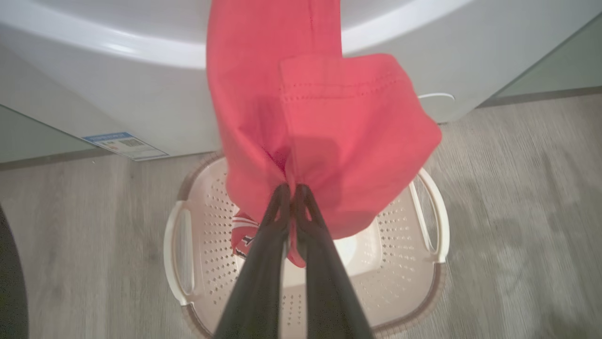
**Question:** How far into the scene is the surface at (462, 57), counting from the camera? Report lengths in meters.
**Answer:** ~0.263 meters.

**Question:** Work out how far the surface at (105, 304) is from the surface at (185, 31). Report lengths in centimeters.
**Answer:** ~49.0 centimeters.

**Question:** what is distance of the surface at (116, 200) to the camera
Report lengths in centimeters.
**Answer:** ~45.4 centimeters.

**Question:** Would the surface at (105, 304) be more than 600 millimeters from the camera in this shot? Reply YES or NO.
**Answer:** NO.

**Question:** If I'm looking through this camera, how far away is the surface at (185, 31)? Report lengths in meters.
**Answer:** ~0.204 meters.

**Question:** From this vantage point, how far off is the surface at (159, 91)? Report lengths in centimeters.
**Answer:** ~25.9 centimeters.

